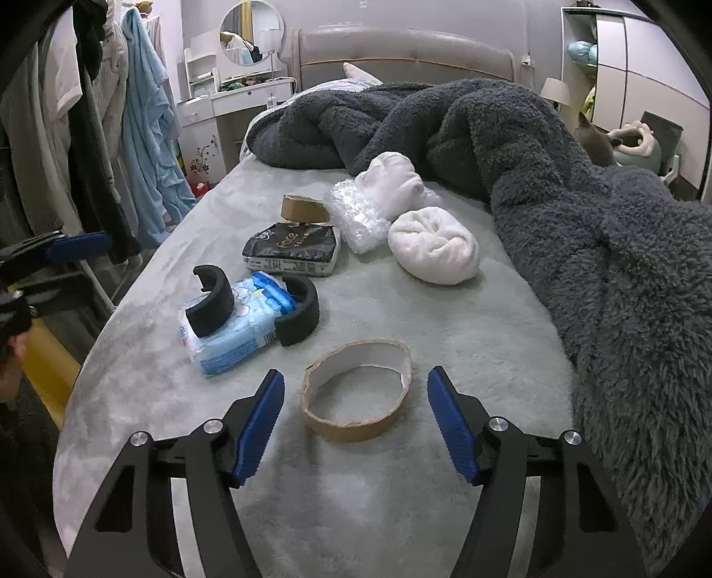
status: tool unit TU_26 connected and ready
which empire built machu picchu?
machu picchu was built by the inca empire.
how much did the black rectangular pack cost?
i can't tell what it cost from a photo.
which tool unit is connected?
it's TU_26
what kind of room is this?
it looks like a bedroom, with things laid out on a grey bed.
How far is the spot at pixel (x=398, y=126) from the fluffy dark blanket near (x=556, y=187) (centimetres)? Roughly is fine. Digits only.
21
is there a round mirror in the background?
yes, there is
Where along the depth axis is the black rectangular tissue pack near (x=292, y=248), counting from the camera (centimetres)? Roughly is fine. Digits only.
20
Need to know if the fluffy dark blanket near (x=556, y=187) is further from the camera than the white desk near (x=232, y=100). (yes/no)
no
